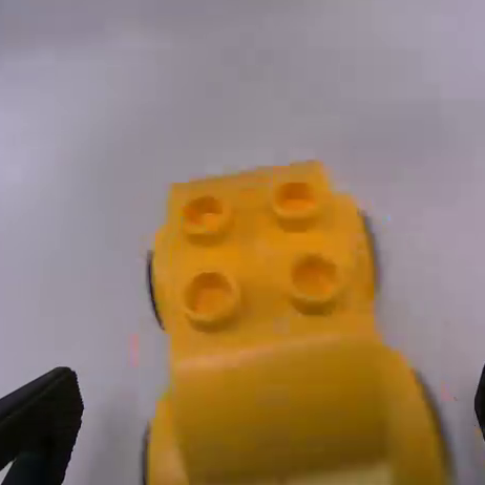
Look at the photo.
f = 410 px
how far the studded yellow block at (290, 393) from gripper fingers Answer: 30 millimetres away.
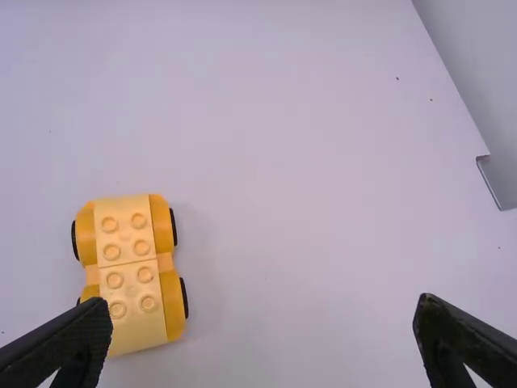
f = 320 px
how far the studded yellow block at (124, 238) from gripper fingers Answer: 119 millimetres away.
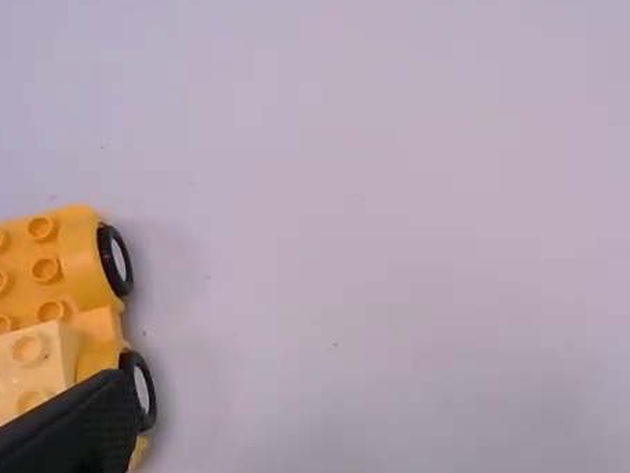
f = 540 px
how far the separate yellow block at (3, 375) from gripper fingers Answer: 126 millimetres away.
